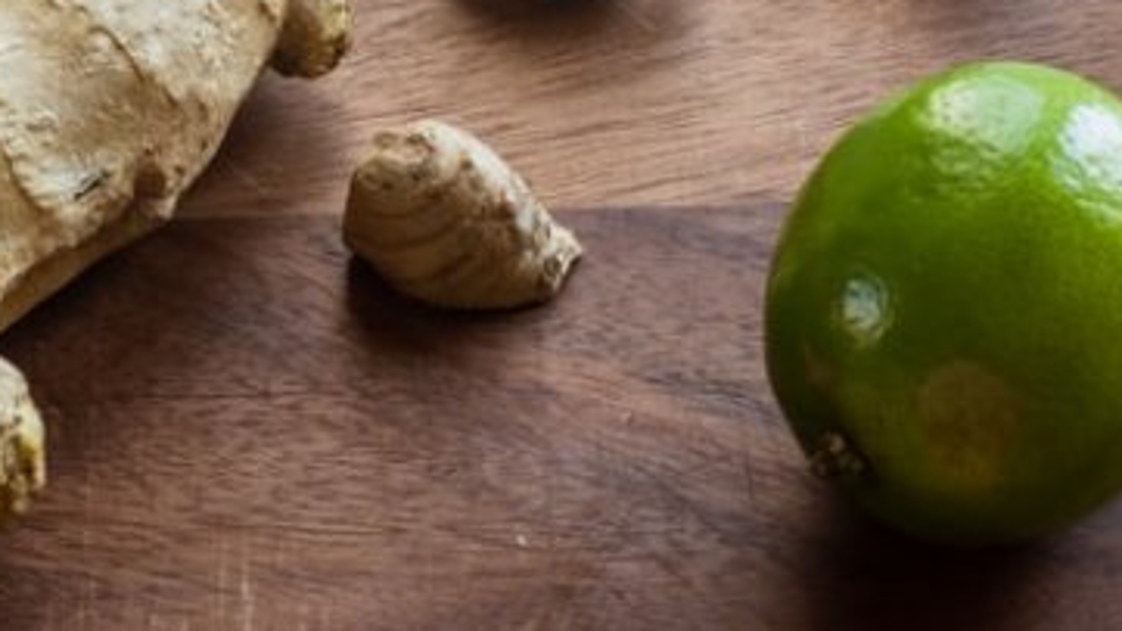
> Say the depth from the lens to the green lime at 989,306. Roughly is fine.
~20 in
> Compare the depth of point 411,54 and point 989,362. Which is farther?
point 411,54
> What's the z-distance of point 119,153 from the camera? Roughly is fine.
~21 in
